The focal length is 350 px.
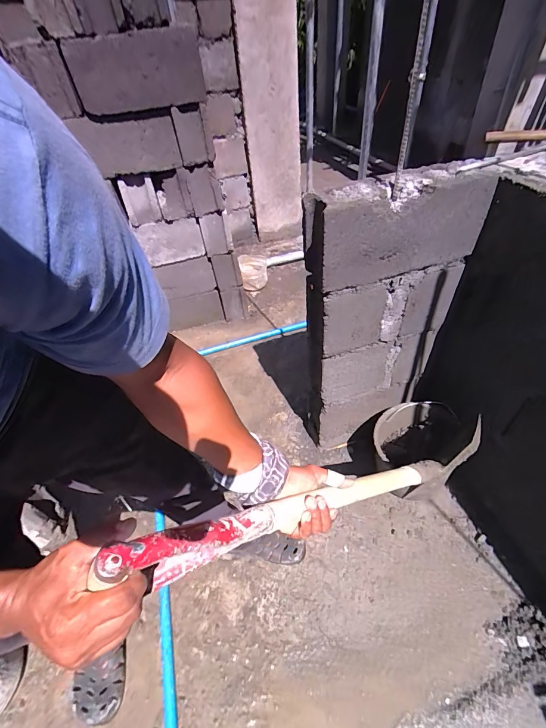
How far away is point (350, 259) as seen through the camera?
75.0 cm

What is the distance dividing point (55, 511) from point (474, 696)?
1.215m

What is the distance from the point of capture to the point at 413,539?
1036mm

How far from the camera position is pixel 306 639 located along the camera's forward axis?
887mm

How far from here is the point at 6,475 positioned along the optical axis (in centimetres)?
46.3

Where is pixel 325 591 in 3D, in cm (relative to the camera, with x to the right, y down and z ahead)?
(14.4, 63.0, 95.5)

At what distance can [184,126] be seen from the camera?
1218mm

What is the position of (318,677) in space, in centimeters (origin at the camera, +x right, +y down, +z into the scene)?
(11.0, 75.8, 83.5)

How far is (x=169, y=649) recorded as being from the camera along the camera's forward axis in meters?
0.892

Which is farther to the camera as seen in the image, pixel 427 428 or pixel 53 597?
pixel 427 428

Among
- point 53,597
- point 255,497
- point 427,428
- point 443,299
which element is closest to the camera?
point 53,597

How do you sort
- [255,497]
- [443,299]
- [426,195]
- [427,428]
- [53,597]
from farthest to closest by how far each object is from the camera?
1. [427,428]
2. [443,299]
3. [426,195]
4. [255,497]
5. [53,597]

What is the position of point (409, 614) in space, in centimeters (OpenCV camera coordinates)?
(35.6, 65.6, 90.5)

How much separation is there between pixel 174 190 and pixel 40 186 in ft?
4.526

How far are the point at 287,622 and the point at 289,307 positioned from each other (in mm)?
1402

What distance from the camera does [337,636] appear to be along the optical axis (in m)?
0.888

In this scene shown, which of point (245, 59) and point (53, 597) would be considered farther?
point (245, 59)

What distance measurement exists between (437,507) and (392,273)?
76.4 centimetres

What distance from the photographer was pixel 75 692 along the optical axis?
819 mm

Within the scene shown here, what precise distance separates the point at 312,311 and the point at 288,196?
5.174 ft

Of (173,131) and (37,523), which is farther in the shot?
(173,131)

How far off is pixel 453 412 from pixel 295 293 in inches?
43.97

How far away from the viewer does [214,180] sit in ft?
4.486
